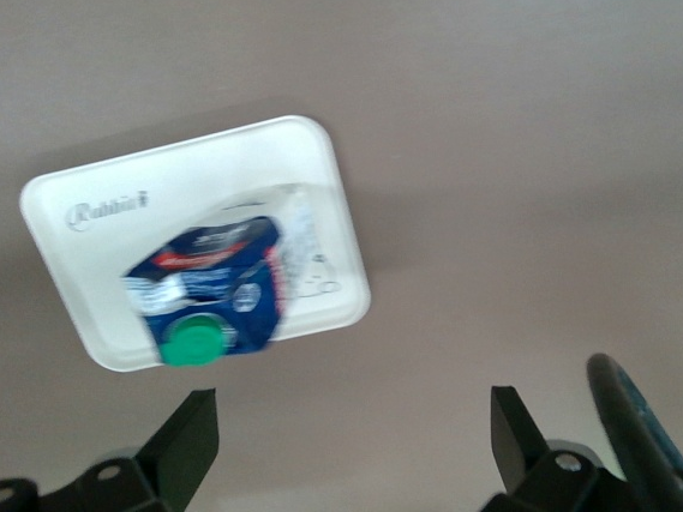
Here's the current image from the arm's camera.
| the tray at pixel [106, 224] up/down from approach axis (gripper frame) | 0.028 m up |
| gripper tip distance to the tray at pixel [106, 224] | 0.392 m |
